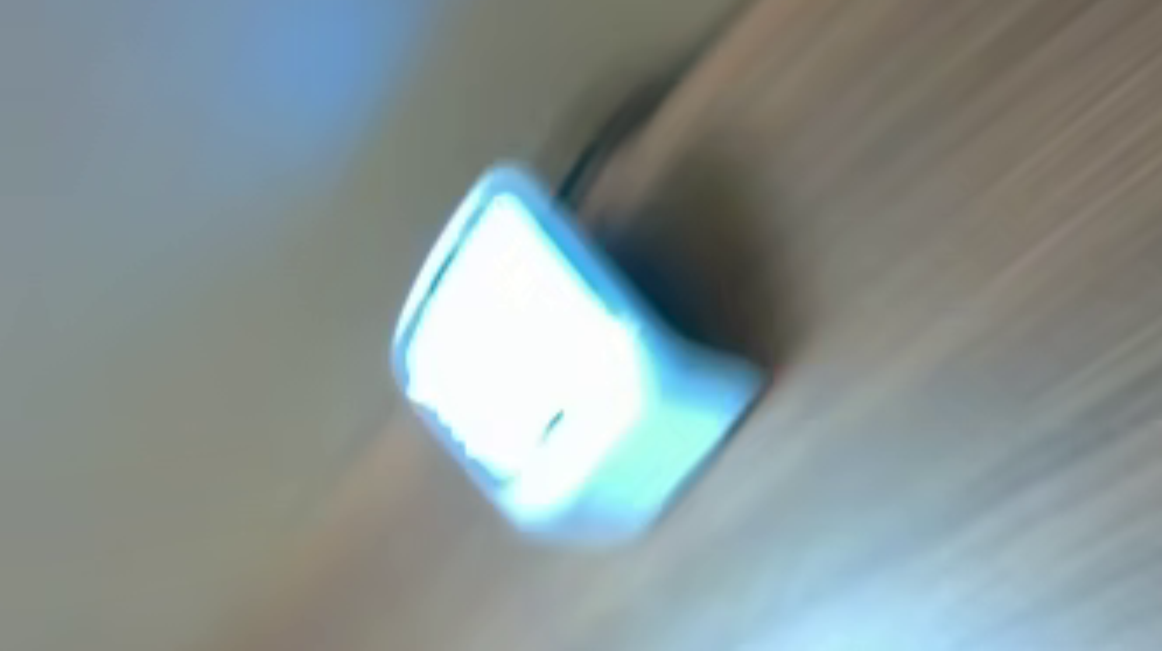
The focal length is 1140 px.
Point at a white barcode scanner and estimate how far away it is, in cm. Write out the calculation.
Position in the image: (572, 400)
Opposite edges: (425, 265), (683, 486)
Span in the image = √((683 - 425)² + (486 - 265)²) = 340 px
Actual span ≈ 14.2 cm
Distance from the camera = focal length × actual span / span in the image = 1140 × 14.2 / 340 = 47.6 cm
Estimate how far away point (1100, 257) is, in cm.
36.1
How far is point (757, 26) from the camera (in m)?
0.473
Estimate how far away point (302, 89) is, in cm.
43.7
